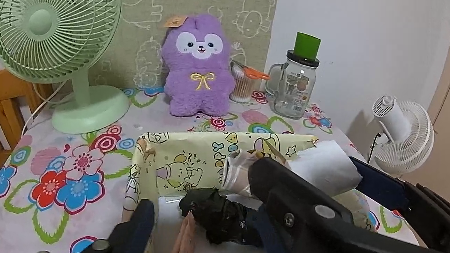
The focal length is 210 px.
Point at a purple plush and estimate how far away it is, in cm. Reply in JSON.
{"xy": [195, 50], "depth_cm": 37.2}
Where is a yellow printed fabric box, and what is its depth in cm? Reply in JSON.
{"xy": [170, 163], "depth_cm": 21.4}
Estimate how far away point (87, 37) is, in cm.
23.0
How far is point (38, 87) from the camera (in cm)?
39.6
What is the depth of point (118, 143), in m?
0.333
